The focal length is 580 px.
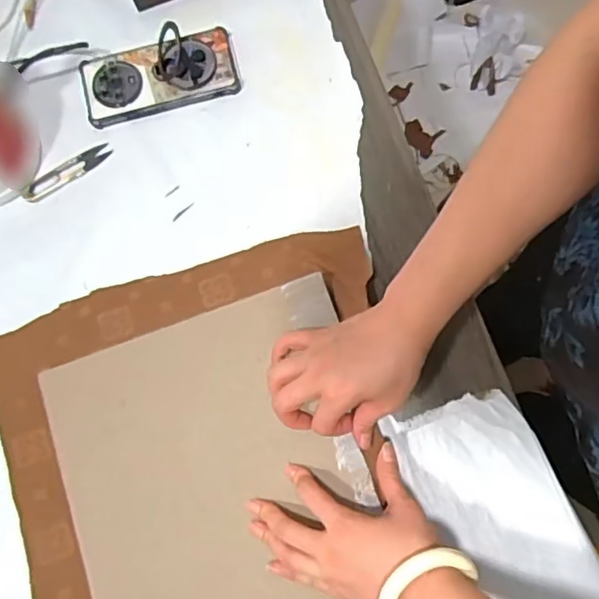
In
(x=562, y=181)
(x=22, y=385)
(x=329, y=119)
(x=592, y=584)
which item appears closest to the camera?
(x=562, y=181)

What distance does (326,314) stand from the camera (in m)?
0.560

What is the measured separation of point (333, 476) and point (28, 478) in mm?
304

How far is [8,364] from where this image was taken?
60.3cm

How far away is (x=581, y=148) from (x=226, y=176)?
0.386 m

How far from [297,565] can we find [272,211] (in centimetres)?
35.3

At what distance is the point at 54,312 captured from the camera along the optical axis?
2.006 feet

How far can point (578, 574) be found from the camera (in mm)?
536

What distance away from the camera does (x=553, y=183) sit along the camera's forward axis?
1.267ft

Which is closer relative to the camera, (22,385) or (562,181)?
(562,181)

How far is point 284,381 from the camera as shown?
19.76 inches

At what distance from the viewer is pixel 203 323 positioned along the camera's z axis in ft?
1.827

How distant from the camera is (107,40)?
2.301ft

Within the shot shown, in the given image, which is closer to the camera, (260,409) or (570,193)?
(570,193)

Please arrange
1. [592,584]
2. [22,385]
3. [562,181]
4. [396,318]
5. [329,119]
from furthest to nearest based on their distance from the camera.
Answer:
[329,119] > [22,385] > [592,584] > [396,318] > [562,181]

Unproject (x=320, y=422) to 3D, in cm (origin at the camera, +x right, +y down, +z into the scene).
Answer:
(1.7, 10.3, 48.7)

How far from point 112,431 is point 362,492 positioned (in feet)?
0.774

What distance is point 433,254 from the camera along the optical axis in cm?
44.2

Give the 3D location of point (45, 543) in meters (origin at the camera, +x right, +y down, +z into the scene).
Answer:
(-0.245, 0.236, 0.561)

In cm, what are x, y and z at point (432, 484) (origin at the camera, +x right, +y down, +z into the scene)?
(12.9, 17.9, 56.4)

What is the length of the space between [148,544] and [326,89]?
1.660 ft

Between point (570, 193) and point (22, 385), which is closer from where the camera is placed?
point (570, 193)

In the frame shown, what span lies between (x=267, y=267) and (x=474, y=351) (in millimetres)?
228
